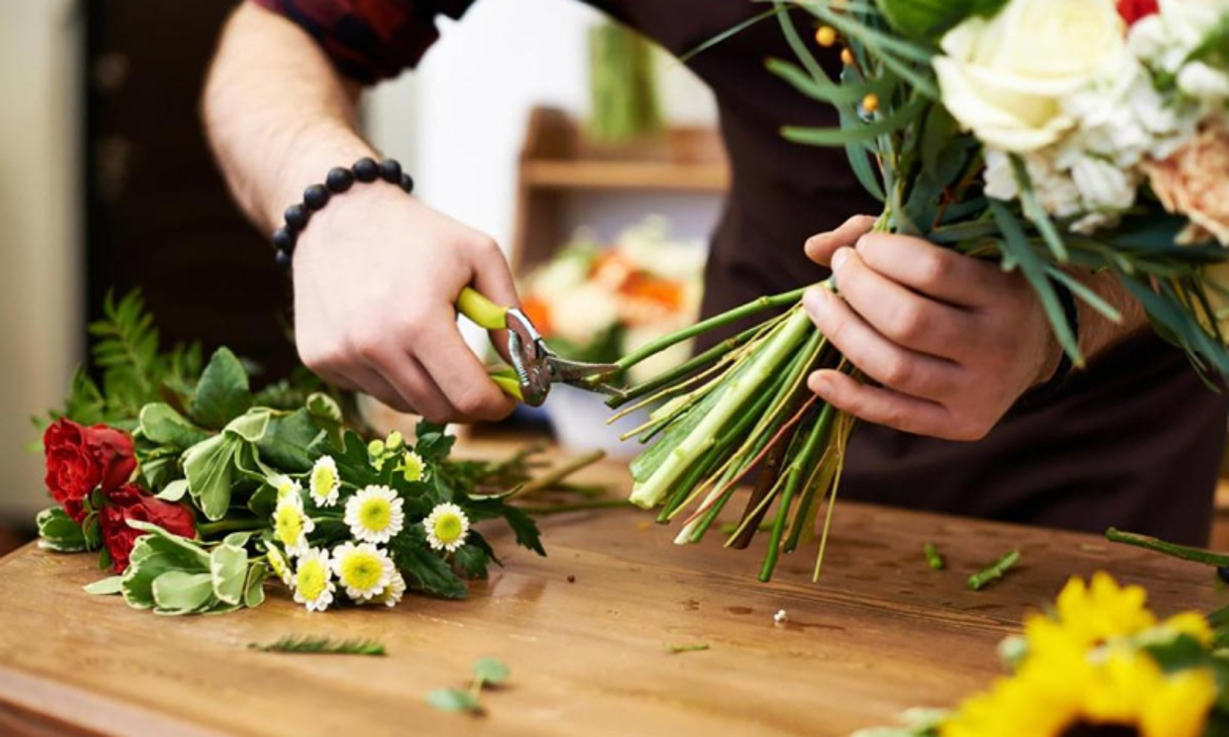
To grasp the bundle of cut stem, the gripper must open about 0.110m.
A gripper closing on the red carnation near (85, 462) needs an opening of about 0.043m.
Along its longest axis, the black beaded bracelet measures 0.073m.
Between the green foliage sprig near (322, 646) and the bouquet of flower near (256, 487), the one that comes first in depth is the green foliage sprig.
